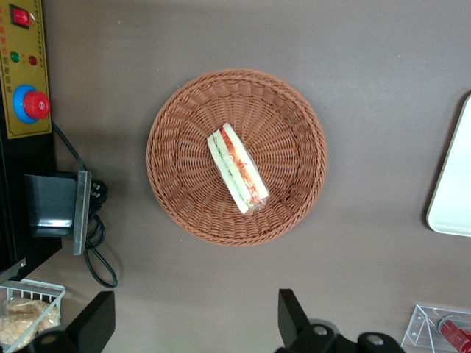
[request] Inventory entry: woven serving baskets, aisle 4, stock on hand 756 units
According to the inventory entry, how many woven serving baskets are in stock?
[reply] There are 756 units in stock.
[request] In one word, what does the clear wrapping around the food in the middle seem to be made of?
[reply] Plastic
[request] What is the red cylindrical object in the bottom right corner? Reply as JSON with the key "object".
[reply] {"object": "drink can"}
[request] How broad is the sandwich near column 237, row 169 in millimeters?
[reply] 54 mm
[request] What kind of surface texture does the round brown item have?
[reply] A woven pattern
